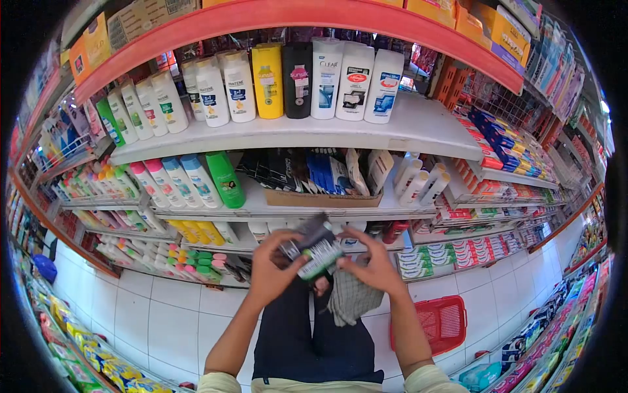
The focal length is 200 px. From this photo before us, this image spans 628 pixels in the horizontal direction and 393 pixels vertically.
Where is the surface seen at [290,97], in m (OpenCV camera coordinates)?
(-0.037, -0.166, 0.289)

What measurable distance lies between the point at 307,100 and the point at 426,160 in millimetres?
562

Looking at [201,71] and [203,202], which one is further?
[203,202]

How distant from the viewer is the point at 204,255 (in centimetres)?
77.2

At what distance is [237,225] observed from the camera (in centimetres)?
75.2

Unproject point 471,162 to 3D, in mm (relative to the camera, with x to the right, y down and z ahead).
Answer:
(425, -103, 405)

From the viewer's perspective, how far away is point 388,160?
422 mm

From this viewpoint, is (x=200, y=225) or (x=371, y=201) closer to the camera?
(x=371, y=201)

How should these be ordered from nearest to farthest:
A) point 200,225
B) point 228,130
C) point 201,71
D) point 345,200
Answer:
point 201,71, point 228,130, point 345,200, point 200,225

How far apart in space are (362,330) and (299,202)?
0.41 m

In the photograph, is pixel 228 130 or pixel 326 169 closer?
pixel 228 130

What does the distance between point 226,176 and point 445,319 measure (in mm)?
1245

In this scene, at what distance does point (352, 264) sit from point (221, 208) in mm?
352

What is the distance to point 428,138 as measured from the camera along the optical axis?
0.32m

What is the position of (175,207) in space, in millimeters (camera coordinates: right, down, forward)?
(-404, 18, 487)

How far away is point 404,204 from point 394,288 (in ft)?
0.92

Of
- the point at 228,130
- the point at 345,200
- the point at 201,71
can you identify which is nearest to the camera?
the point at 201,71

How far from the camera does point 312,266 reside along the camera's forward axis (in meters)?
0.36

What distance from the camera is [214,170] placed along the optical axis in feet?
1.32

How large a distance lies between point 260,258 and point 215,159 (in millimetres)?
227

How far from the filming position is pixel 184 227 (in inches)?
23.33

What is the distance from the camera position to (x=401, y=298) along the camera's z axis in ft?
1.01

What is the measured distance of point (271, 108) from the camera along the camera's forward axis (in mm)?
304
